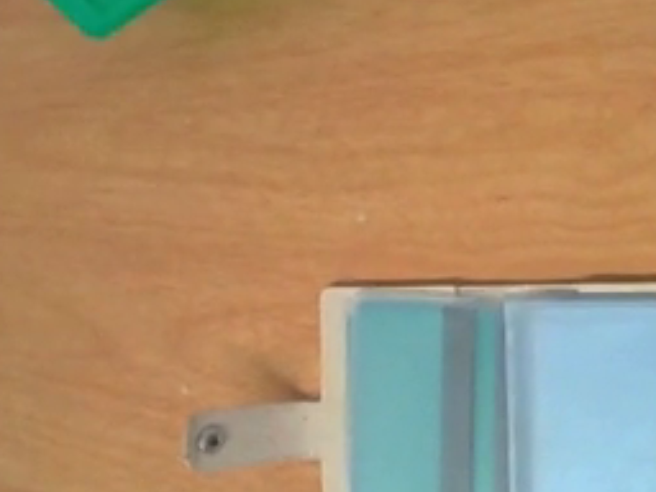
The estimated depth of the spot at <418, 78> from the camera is 344 millimeters.
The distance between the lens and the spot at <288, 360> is 381 millimeters.
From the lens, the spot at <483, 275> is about 328 millimeters away.
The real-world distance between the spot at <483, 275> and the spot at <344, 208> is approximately 62 millimeters.
